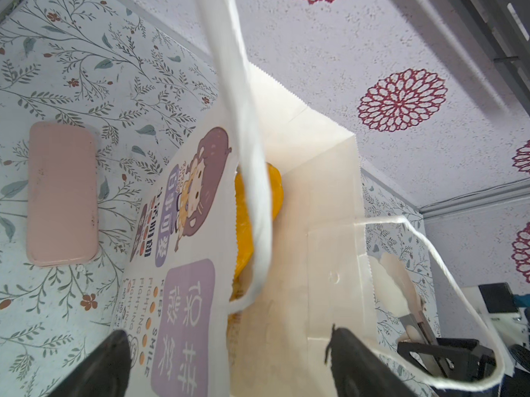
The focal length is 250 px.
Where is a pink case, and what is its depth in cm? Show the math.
Position in the image: (62, 148)
Endpoints: (62, 264), (65, 125)
Size in the image = √((65 - 62)² + (264 - 125)²) = 139 px
Real size ≈ 16.2 cm
Depth = focal length · real size / size in the image = 250 · 16.2 / 139 = 29.1 cm
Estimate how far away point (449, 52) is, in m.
0.474
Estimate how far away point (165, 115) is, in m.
0.443
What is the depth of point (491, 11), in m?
0.325
